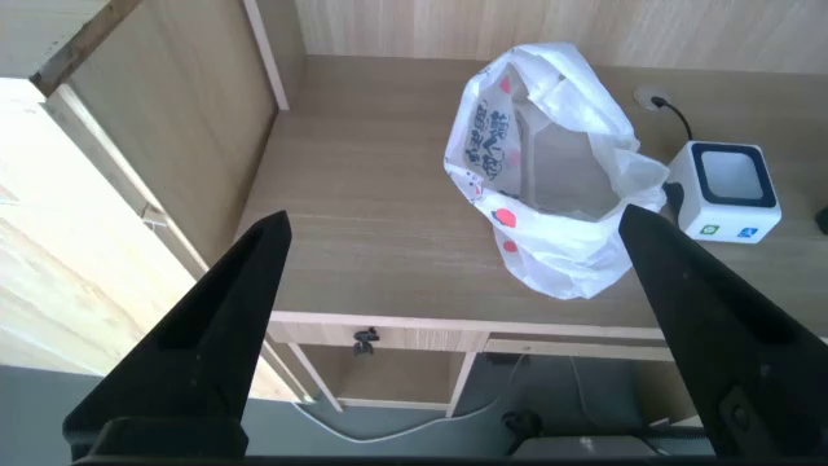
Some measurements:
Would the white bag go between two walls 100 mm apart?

No.

